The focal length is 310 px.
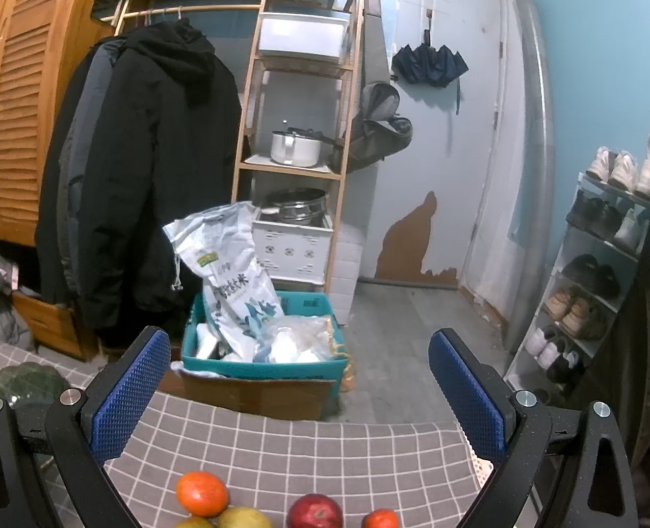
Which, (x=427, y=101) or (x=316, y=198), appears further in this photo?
(x=427, y=101)

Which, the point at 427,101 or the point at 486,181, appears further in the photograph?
the point at 486,181

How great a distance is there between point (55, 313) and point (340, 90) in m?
1.243

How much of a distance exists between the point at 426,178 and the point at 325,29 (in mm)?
1152

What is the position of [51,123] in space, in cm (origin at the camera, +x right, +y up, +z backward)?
(-70.2, 35.3, -51.6)

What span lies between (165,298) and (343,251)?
72.8cm

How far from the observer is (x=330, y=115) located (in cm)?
102.5

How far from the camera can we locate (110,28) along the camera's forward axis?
593mm

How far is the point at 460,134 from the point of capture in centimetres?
153.9

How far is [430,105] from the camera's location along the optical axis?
1.466 meters

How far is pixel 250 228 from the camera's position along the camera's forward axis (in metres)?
0.734

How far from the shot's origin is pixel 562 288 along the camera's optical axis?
0.902 m

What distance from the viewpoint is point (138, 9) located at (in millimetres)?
666

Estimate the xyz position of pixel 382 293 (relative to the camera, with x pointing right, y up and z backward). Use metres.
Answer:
(0.324, -0.168, -1.745)

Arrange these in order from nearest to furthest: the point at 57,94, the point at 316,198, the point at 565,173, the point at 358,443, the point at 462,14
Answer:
the point at 358,443 → the point at 57,94 → the point at 316,198 → the point at 565,173 → the point at 462,14

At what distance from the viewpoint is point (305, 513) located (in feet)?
0.935

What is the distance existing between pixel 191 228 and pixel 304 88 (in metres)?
0.692
